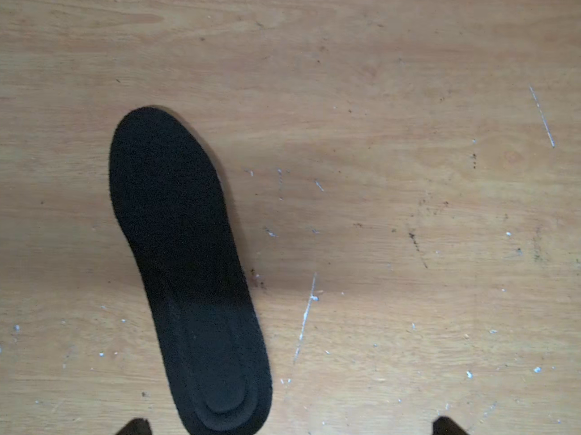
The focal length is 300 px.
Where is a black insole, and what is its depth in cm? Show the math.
Position in the image: (186, 279)
Edges: (144, 290), (239, 260)
Size in the image = sqrt((239 - 144)^2 + (290 - 260)^2) = 100 px
Real size: about 7.0 cm
Depth = focal length * real size / size in the image = 300 * 7.0 / 100 = 21.0 cm
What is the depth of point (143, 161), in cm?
22.7
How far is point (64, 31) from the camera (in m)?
0.247
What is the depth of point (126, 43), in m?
0.245
